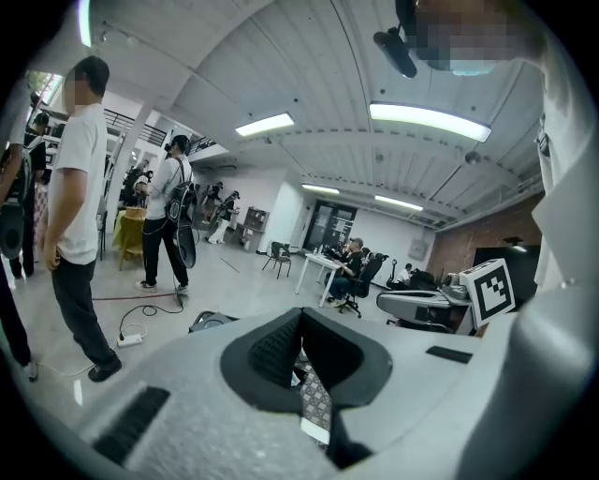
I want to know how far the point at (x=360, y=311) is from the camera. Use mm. 2531 mm
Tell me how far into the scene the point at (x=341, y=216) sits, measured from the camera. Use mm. 5091 mm
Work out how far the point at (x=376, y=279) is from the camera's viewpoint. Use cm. 475 cm
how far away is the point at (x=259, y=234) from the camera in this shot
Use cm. 435 cm
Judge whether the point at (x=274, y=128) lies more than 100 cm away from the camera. yes
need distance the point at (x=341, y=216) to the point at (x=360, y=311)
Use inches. 137 in
